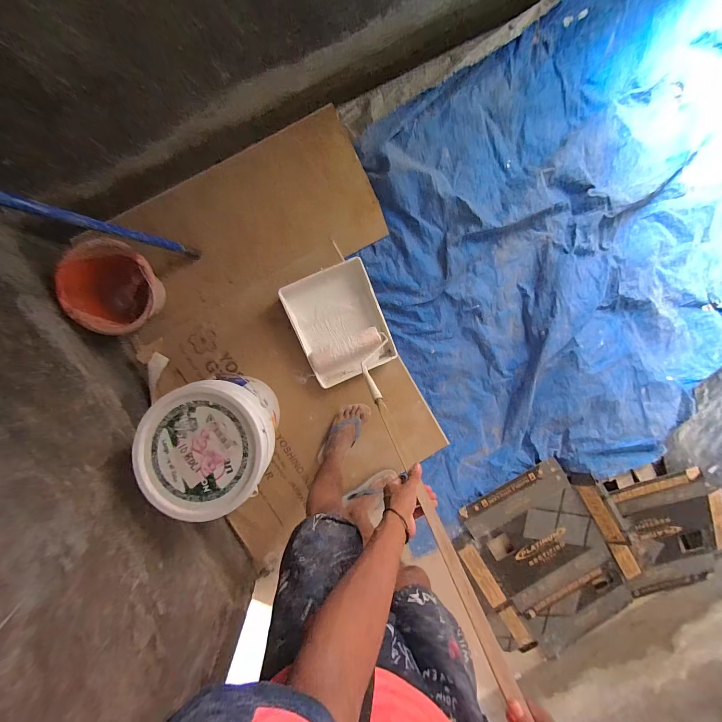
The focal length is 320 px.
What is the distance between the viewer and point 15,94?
592 mm

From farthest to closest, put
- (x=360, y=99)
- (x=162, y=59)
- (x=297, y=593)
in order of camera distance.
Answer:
(x=360, y=99) > (x=162, y=59) > (x=297, y=593)

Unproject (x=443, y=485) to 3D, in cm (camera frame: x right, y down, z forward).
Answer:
(30.8, 46.5, 118.9)

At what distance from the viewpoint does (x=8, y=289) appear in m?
0.75

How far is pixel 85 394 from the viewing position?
841 mm

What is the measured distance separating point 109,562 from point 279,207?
1026 millimetres

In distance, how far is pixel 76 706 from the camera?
52.6 centimetres

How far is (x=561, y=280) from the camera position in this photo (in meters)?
1.05

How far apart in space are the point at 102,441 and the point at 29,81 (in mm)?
744

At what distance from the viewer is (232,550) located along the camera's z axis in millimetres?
1096

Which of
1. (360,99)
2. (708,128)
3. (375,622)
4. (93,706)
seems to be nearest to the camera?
(375,622)

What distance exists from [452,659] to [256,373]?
2.846 ft

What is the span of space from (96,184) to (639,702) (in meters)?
2.31

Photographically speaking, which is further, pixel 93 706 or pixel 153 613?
pixel 153 613

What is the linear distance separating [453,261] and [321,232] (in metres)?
0.45

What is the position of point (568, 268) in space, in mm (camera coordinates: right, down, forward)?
(689, -305, 1053)

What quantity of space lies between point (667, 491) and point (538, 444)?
504 millimetres

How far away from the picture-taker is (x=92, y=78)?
629 millimetres

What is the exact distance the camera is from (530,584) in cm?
123.7

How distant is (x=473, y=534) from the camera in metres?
1.20

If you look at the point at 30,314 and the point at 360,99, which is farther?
the point at 360,99

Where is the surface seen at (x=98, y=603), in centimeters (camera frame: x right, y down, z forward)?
(-52.1, 48.2, 63.1)

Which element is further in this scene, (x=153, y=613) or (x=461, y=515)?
(x=461, y=515)
